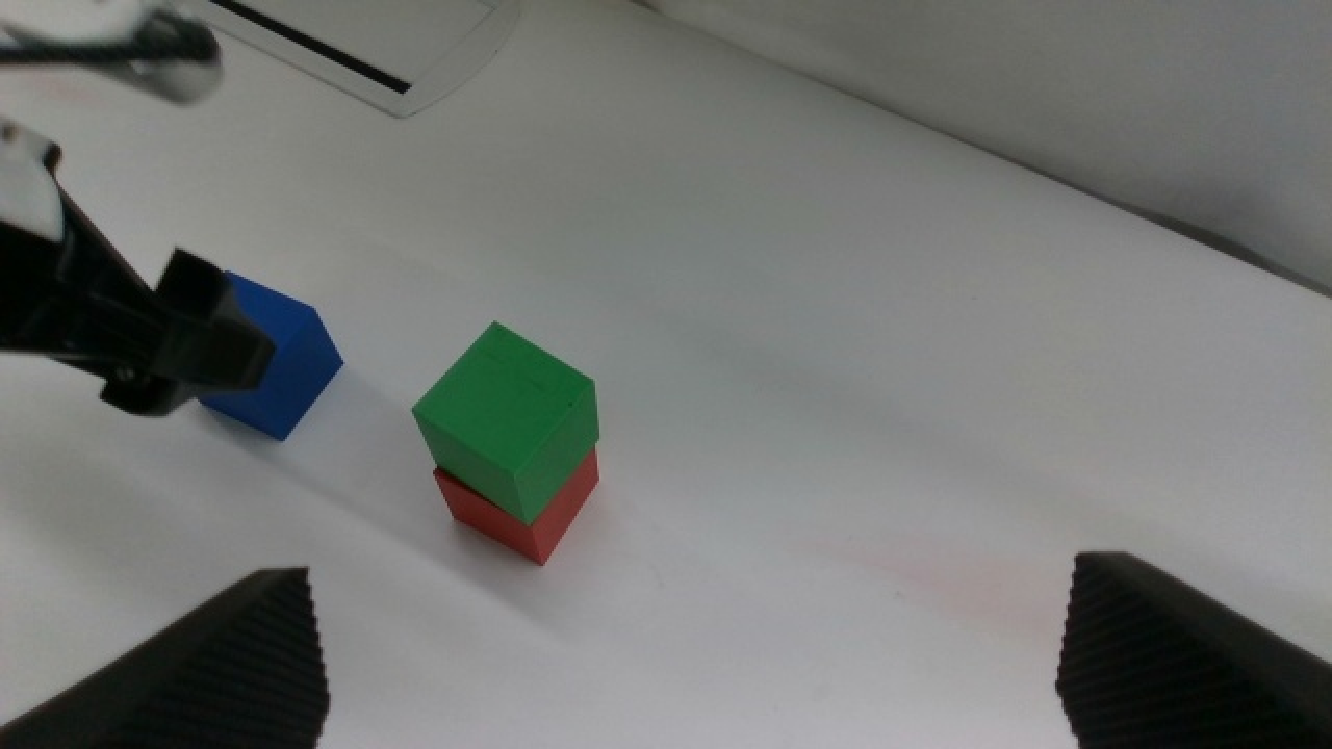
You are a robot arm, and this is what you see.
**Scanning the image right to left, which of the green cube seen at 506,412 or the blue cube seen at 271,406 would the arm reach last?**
the blue cube

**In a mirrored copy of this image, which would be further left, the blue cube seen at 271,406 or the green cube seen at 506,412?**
the green cube

